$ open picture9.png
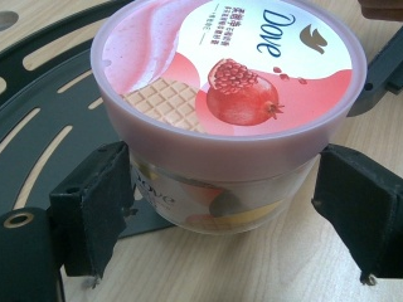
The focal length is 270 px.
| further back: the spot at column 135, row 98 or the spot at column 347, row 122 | spot at column 347, row 122 |
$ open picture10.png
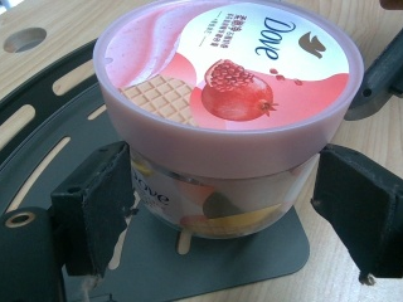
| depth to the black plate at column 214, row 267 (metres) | 0.151 |
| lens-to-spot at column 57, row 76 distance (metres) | 0.218 |
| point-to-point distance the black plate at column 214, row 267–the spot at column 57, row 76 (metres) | 0.188 |
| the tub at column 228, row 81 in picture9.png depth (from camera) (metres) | 0.079 |
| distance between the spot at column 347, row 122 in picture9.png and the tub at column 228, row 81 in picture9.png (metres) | 0.171 |
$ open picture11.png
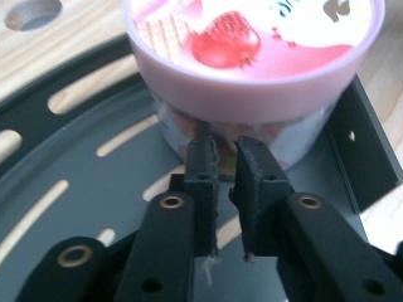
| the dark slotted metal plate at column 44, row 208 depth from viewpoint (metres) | 0.140 |
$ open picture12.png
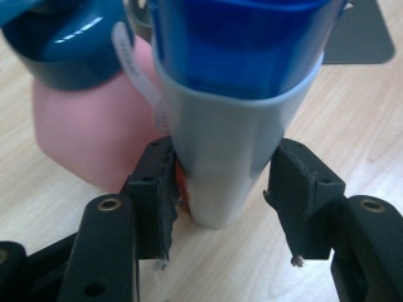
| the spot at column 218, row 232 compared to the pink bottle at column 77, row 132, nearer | pink bottle at column 77, row 132 |
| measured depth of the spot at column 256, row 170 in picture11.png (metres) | 0.079 |
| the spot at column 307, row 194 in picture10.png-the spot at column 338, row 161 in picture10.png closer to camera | spot at column 338, row 161 in picture10.png |
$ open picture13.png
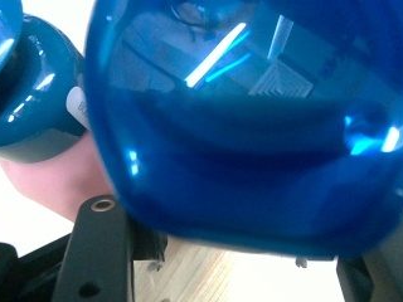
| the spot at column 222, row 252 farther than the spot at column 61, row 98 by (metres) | 0.105 |
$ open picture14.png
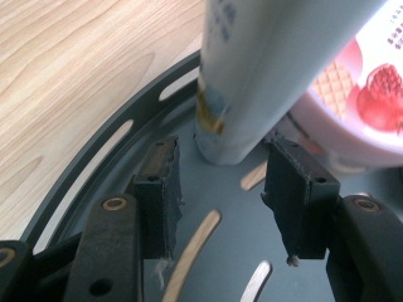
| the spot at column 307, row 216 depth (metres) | 0.076 |
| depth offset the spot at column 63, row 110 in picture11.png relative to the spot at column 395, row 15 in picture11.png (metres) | -0.046 |
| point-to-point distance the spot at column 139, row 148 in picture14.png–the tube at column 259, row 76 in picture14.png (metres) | 0.111 |
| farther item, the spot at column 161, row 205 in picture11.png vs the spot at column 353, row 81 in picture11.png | spot at column 353, row 81 in picture11.png |
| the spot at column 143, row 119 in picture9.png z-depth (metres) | 0.071 |
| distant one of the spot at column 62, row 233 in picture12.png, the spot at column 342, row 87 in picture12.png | spot at column 342, row 87 in picture12.png |
